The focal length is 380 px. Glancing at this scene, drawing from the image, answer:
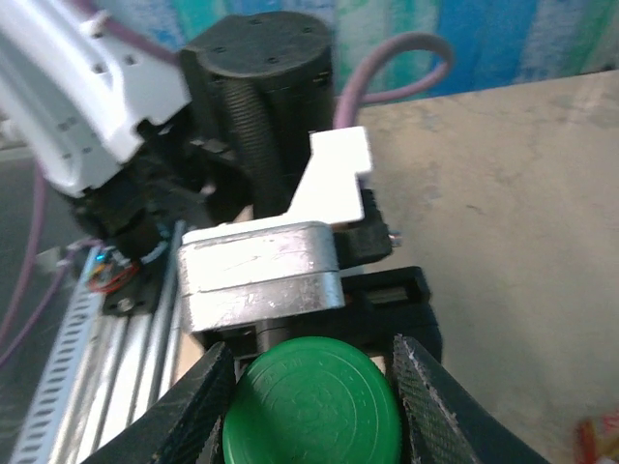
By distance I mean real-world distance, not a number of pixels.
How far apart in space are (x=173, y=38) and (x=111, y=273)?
38.0 cm

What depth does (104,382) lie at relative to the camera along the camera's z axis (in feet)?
1.32

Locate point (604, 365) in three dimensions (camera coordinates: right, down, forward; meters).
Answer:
(0.273, 0.126, 0.348)

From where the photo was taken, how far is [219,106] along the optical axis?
0.17 m

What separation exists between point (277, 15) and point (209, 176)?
0.09 meters

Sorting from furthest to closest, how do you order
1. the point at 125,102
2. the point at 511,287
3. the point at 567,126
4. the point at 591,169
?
the point at 567,126, the point at 591,169, the point at 511,287, the point at 125,102

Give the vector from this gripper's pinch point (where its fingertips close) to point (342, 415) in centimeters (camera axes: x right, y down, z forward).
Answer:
(0.6, 0.7, -1.5)

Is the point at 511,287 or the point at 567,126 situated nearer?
the point at 511,287

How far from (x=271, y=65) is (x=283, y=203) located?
0.215 ft

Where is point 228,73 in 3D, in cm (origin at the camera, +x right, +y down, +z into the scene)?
(-3.1, -6.0, 14.5)

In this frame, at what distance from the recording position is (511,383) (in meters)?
0.35

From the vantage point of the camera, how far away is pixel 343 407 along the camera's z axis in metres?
0.08

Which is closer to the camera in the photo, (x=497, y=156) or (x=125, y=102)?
(x=125, y=102)

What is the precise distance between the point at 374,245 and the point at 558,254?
41.8 centimetres

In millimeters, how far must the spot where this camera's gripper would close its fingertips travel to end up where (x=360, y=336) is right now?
51

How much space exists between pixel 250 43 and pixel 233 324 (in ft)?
0.39

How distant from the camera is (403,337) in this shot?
3.56 inches

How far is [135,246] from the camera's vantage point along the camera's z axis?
46.4 cm

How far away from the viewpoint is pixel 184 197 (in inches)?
8.73

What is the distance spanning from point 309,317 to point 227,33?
12.6cm

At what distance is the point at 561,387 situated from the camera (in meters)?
0.34

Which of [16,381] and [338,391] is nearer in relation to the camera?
[338,391]

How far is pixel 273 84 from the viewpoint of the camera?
0.474 feet

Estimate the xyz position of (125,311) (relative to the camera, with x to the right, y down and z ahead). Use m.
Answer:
(-0.218, 0.097, 0.445)

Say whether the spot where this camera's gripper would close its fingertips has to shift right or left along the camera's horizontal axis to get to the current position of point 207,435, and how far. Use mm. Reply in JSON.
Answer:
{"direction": "left", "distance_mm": 22}

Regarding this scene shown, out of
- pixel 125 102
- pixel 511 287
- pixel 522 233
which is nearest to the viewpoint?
pixel 125 102

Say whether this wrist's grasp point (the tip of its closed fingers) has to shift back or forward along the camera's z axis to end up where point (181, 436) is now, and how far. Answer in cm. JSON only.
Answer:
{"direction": "back", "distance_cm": 3.7}
